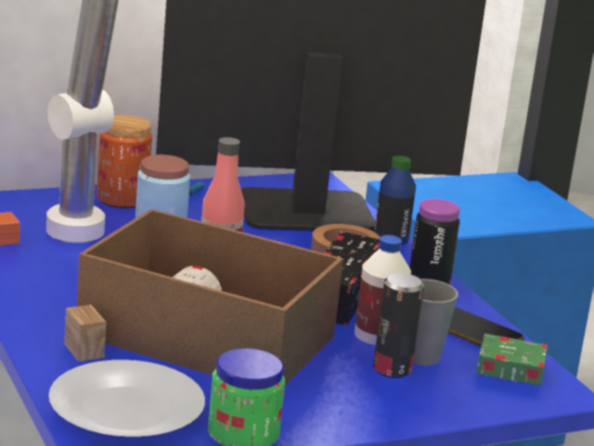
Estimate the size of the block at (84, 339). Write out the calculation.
Actual size ≈ 7.2 cm
Edges: (84, 306), (84, 360)
Apparent size = 360 - 306 = 54 px
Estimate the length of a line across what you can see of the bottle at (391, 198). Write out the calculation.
Actual size ≈ 5.5 cm
Edges: (379, 197), (413, 202)
Apparent size = √((413 - 379)² + (202 - 197)²) = 34 px
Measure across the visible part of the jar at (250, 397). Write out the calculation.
Actual size ≈ 8.6 cm
Edges: (210, 394), (283, 401)
Apparent size = √((283 - 210)² + (401 - 394)²) = 73 px
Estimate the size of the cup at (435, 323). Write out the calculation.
Actual size ≈ 11.5 cm
Edges: (432, 364), (440, 281)
Apparent size = √((440 - 432)² + (364 - 281)²) = 83 px
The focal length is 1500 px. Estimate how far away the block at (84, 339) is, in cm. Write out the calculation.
Depth = focal length × actual size / apparent size = 1500 × 7.2 / 54 = 200.0 cm
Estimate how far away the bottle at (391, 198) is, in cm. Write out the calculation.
Depth = focal length × actual size / apparent size = 1500 × 5.5 / 34 = 242.6 cm
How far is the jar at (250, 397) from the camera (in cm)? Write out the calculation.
Depth = focal length × actual size / apparent size = 1500 × 8.6 / 73 = 176.7 cm
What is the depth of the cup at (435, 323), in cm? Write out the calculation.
Depth = focal length × actual size / apparent size = 1500 × 11.5 / 83 = 207.8 cm
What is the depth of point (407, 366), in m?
2.006
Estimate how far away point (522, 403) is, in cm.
197.9
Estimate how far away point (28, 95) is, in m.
2.452
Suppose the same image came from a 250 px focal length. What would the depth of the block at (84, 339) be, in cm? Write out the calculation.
Depth = focal length × actual size / apparent size = 250 × 7.2 / 54 = 33.3 cm
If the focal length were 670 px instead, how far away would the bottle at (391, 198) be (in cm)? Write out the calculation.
Depth = focal length × actual size / apparent size = 670 × 5.5 / 34 = 108.4 cm
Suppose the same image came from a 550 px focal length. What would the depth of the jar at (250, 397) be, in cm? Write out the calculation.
Depth = focal length × actual size / apparent size = 550 × 8.6 / 73 = 64.8 cm
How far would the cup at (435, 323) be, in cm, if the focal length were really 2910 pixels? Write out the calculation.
Depth = focal length × actual size / apparent size = 2910 × 11.5 / 83 = 403.2 cm
